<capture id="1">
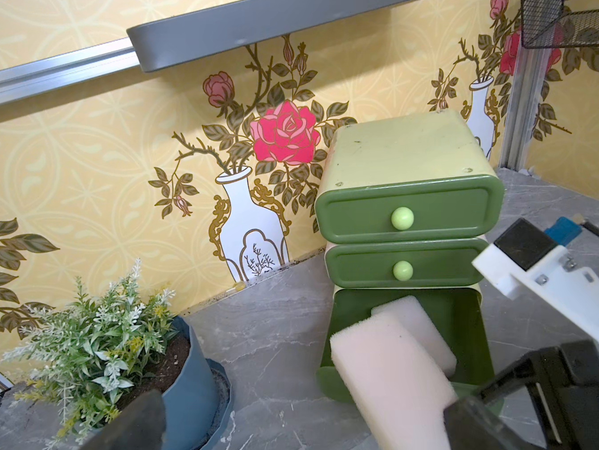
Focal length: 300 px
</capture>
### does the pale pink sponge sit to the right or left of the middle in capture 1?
Right

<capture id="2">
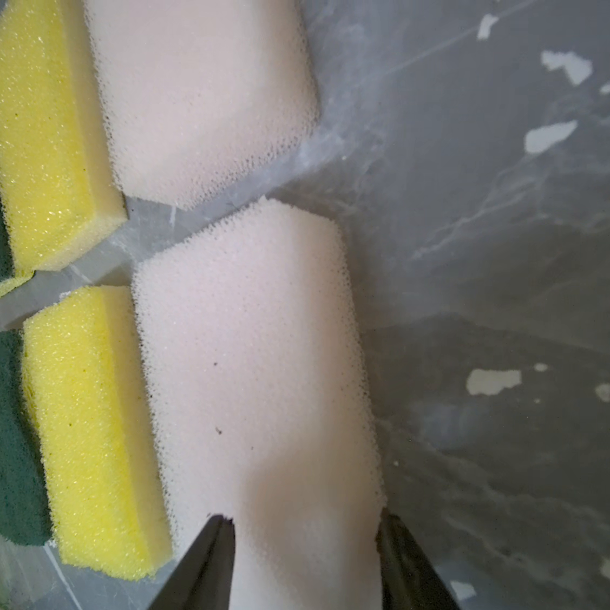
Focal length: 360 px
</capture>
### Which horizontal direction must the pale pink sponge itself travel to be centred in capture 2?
Right

